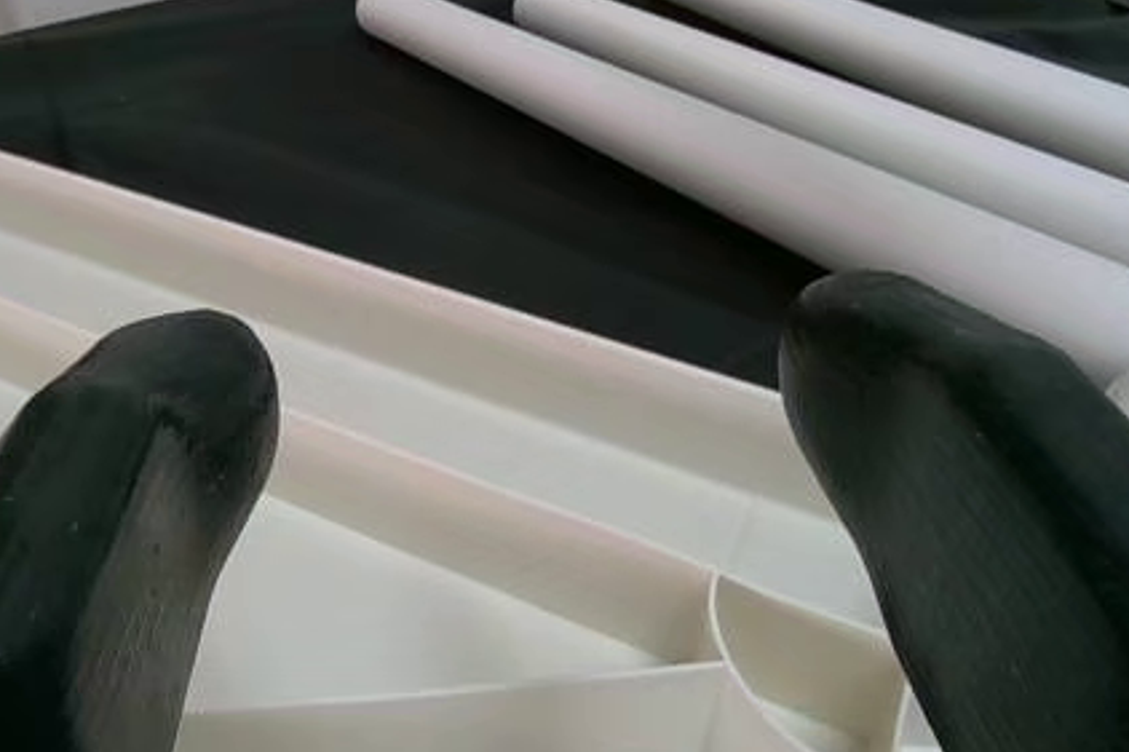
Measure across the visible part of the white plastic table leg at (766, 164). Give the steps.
True size ~ 3.1 cm
Edge pixels: (744, 221), (780, 132)
Size in the image = sqrt((780 - 744)**2 + (221 - 132)**2) = 96 px
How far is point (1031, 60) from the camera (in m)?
0.381
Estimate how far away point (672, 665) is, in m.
0.210
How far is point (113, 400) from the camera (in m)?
0.075
